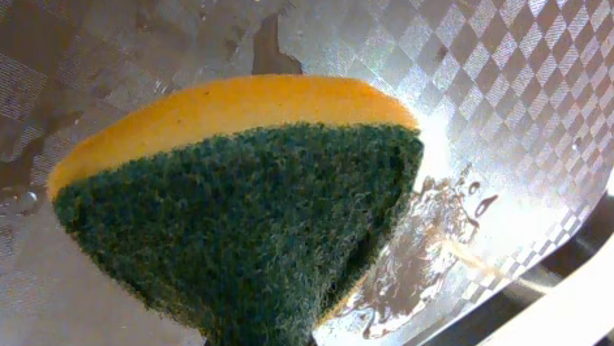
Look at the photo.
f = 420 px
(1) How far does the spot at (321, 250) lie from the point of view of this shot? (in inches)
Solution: 2.9
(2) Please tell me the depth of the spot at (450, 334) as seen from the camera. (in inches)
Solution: 10.7
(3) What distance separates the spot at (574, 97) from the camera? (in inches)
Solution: 9.5
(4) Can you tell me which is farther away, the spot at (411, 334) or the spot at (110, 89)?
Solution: spot at (411, 334)
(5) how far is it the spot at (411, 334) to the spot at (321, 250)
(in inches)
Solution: 8.0
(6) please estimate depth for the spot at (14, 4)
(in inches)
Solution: 3.3
